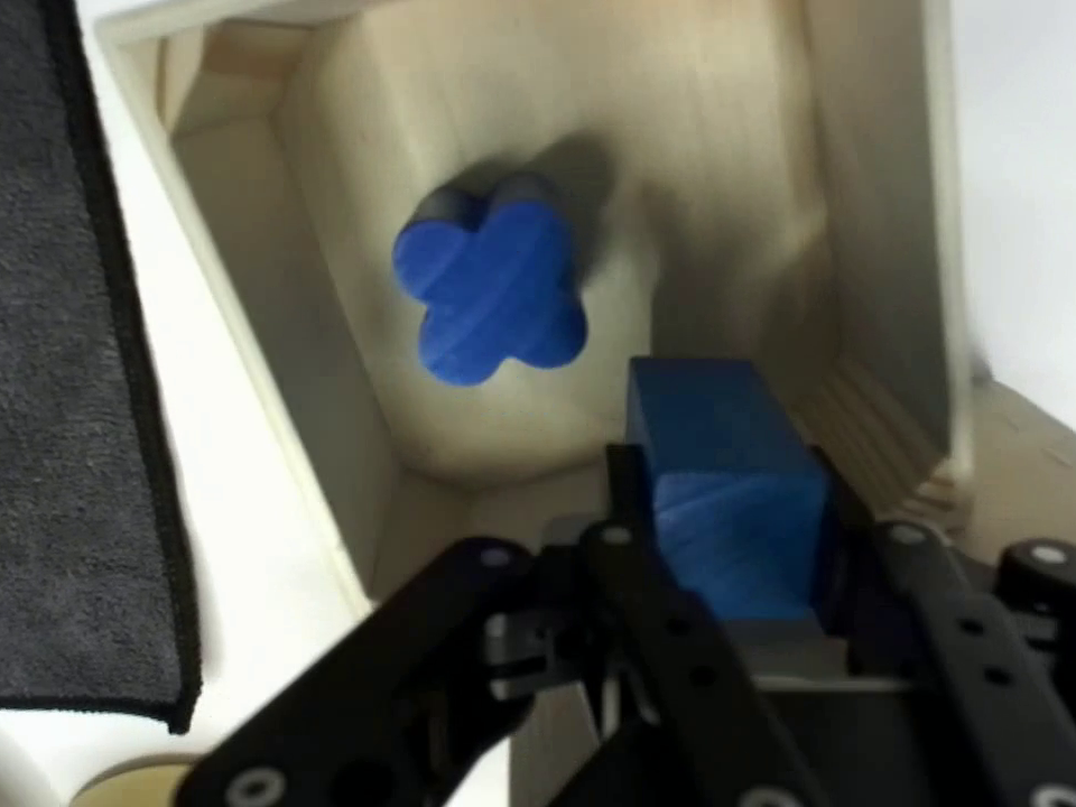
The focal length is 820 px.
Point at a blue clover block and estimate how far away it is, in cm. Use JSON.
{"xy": [490, 286], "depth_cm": 16.4}
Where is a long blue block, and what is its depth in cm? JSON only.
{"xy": [731, 548], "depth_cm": 14.6}
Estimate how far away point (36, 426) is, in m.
0.22
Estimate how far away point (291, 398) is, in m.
0.16
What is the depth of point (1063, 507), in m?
0.17
